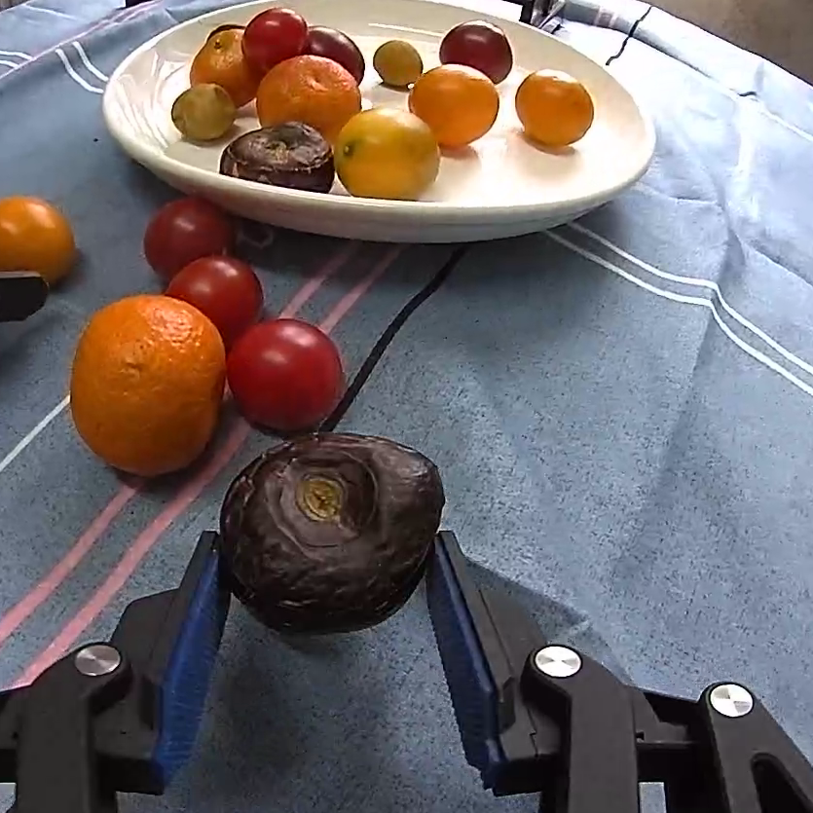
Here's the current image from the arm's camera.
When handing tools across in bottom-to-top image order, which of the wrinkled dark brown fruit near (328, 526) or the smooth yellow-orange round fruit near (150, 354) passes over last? the smooth yellow-orange round fruit
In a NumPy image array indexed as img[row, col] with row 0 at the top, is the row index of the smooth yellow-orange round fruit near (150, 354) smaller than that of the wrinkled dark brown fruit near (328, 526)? yes
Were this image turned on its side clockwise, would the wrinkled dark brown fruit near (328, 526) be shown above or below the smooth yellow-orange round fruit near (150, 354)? below
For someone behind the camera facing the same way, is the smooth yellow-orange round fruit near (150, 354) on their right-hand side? no
